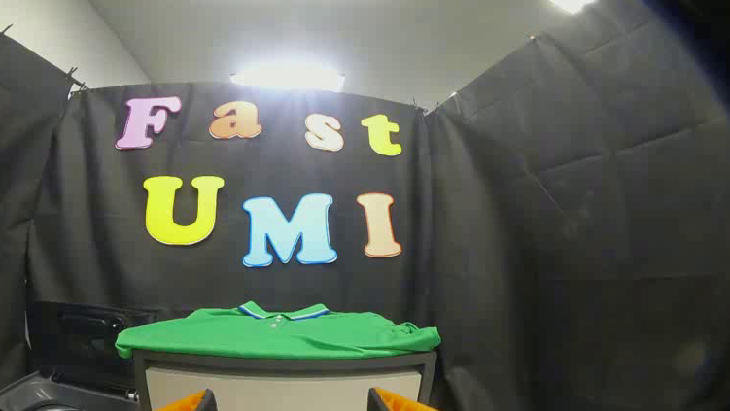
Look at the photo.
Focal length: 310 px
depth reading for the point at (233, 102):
127.3 centimetres
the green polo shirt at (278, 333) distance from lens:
37.7 centimetres
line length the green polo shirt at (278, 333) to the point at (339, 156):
103.2 centimetres
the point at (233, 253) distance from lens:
107.5 centimetres
